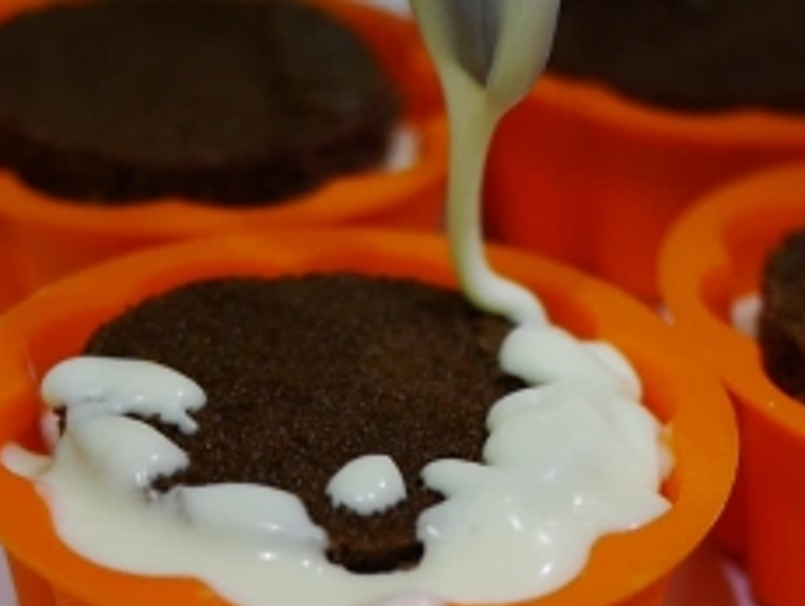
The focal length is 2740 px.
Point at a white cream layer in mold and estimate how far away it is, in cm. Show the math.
Location: (271, 537)
Endpoints: (12, 467), (663, 481)
Apparent size = √((663 - 12)² + (481 - 467)²) = 651 px
Actual size ≈ 6.3 cm
Depth = focal length × actual size / apparent size = 2740 × 6.3 / 651 = 26.5 cm
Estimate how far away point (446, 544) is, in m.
0.26
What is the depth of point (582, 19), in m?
0.37
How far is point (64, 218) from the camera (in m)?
0.31
